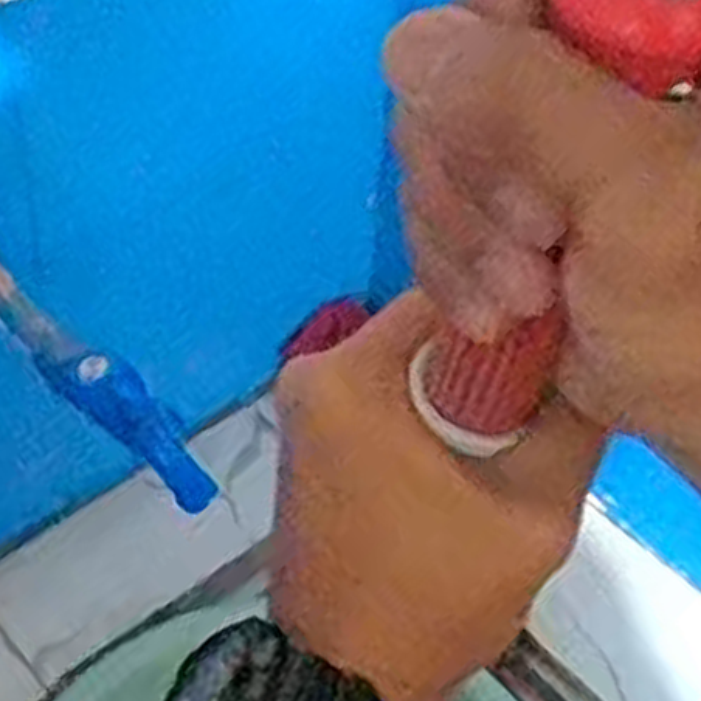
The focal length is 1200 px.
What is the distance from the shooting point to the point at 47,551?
86.2 cm

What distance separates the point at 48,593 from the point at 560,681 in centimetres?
35.6

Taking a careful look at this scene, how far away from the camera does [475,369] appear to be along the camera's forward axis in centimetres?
30.9

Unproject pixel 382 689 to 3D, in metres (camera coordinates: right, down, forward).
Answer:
(0.008, 0.087, 0.315)

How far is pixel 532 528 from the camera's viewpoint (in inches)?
11.87

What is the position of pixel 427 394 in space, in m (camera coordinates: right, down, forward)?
(0.020, 0.011, 0.313)

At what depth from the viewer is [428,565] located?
309 millimetres

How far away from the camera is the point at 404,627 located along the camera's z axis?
0.31 metres

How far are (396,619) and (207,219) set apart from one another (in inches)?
21.30

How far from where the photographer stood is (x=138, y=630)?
0.81 meters

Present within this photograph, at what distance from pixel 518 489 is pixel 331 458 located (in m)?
0.05

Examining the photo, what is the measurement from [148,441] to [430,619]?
10.62 inches

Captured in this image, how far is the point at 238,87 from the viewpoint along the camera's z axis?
0.80m

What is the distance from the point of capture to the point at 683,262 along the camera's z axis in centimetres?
22.1

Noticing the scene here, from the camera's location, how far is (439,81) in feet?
0.76

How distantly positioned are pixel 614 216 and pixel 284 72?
613 millimetres

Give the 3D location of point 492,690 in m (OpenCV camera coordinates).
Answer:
(0.087, 0.209, 0.756)
